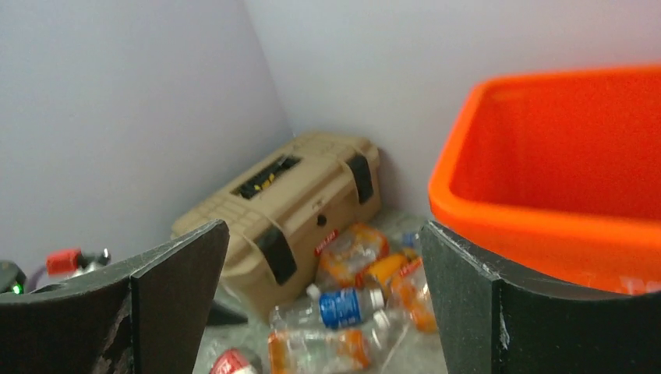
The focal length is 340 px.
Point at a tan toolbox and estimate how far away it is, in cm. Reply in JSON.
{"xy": [306, 192], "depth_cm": 66.4}
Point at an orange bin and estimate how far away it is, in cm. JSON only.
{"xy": [545, 183], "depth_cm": 49.8}
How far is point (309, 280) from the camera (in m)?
0.723
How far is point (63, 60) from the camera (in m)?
0.588
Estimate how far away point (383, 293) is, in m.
0.626
